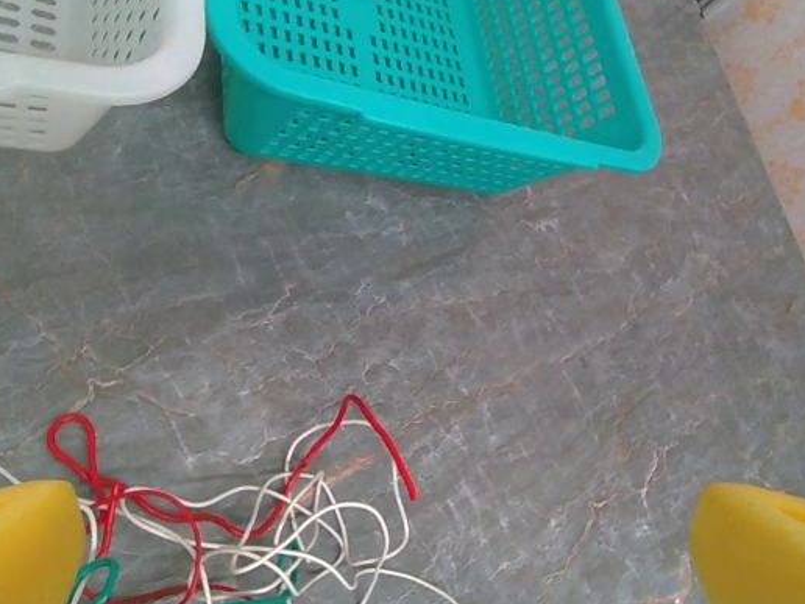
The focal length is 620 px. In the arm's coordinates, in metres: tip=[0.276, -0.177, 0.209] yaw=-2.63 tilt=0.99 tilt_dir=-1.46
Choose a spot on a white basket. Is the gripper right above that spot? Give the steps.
White basket: at (36, 17)
Where the gripper would land: (146, 546)
Offset right in the image ≈ -0.091 m
Offset up in the image ≈ 0.243 m
Image right, in the arm's axes = (cos(yaw), sin(yaw)) = (cos(-2.63), sin(-2.63)) = (-0.872, -0.490)
Image up, in the arm's axes = (-sin(yaw), cos(yaw)) = (0.490, -0.872)
Move = offset right × image right + offset up × image up = -0.091 × (-0.872, -0.490) + 0.243 × (0.490, -0.872) = (0.198, -0.167) m
New position = tip + move = (0.276, -0.177) + (0.198, -0.167) = (0.474, -0.344) m
Distance to move = √(0.198² + (-0.167)²) = 0.259 m
Lined up (within 0.02 m)? 0.259 ≥ 0.02, so no
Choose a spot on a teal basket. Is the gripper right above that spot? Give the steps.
Teal basket: at (414, 44)
Where the gripper would land: (146, 546)
Offset right in the image ≈ 0.132 m
Offset up in the image ≈ 0.332 m
Image right, in the arm's axes = (cos(yaw), sin(yaw)) = (cos(-2.63), sin(-2.63)) = (-0.872, -0.490)
Image up, in the arm's axes = (-sin(yaw), cos(yaw)) = (0.490, -0.872)
Move = offset right × image right + offset up × image up = 0.132 × (-0.872, -0.490) + 0.332 × (0.490, -0.872) = (0.048, -0.354) m
New position = tip + move = (0.276, -0.177) + (0.048, -0.354) = (0.324, -0.531) m
Distance to move = √(0.048² + (-0.354)²) = 0.357 m
Lined up (within 0.02 m)? 0.357 ≥ 0.02, so no
